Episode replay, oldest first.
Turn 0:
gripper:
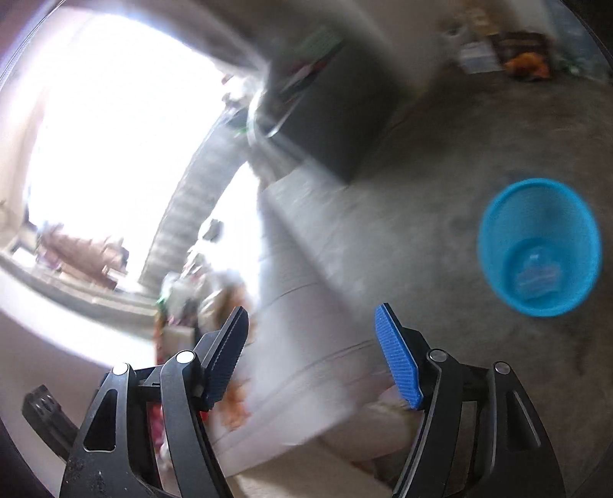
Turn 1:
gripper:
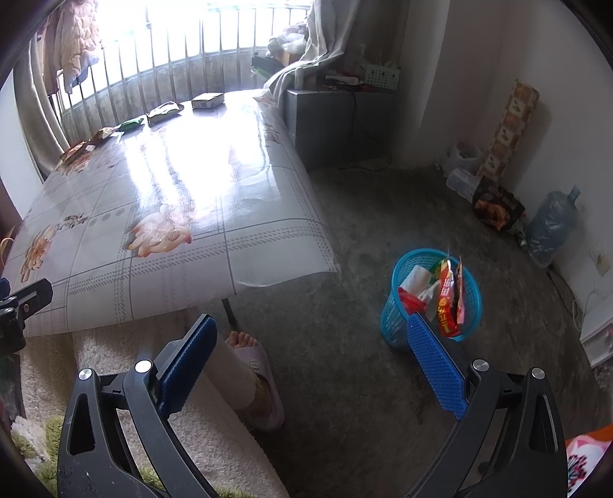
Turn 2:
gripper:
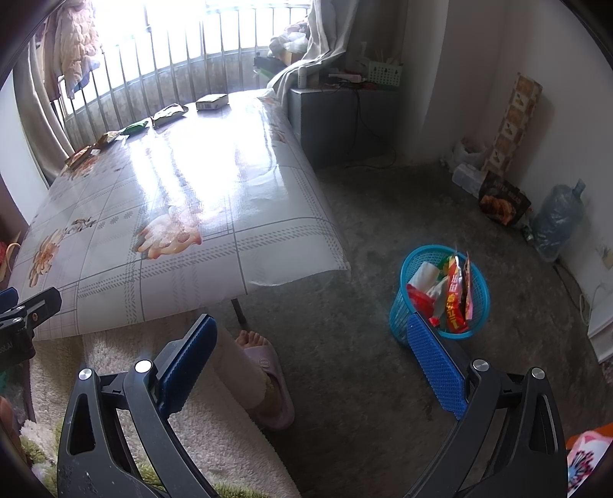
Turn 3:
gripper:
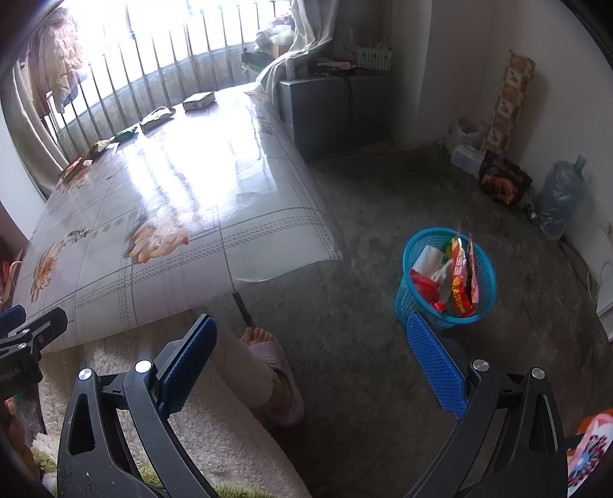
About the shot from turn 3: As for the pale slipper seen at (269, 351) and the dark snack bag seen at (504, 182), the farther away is the dark snack bag.
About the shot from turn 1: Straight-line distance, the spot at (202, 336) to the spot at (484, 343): 86.0cm.
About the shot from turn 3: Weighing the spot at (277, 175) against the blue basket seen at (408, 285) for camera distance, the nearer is the spot at (277, 175).
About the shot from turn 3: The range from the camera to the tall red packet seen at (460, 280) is 44.5cm.
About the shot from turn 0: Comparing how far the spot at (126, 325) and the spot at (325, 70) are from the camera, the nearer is the spot at (325, 70).
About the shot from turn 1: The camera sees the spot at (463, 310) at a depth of 39.6cm.
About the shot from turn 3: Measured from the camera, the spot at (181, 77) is 140.6cm away.
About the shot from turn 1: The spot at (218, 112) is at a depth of 39.2cm.
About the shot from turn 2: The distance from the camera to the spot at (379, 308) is 67.2cm.
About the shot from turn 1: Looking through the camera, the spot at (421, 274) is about 54.9cm away.
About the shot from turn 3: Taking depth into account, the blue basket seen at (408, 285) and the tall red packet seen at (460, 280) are 12.5cm apart.
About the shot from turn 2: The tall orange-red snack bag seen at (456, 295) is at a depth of 45.9cm.
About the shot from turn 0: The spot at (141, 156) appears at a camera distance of 164.4cm.
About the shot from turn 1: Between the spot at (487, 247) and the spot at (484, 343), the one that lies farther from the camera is the spot at (487, 247).
